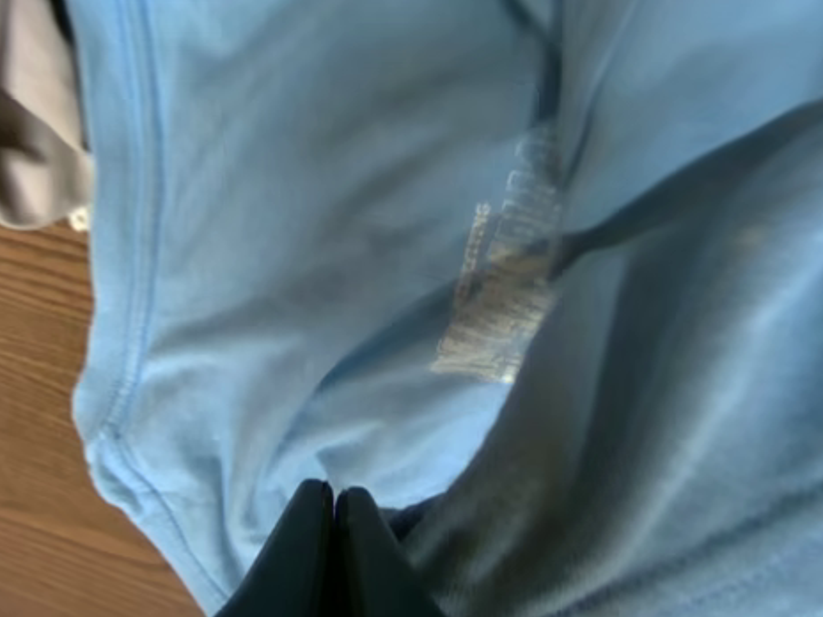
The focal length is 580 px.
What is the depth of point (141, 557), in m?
0.286
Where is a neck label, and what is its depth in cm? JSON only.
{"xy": [504, 279], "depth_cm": 17.1}
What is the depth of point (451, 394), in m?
0.187
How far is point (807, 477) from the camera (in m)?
0.139
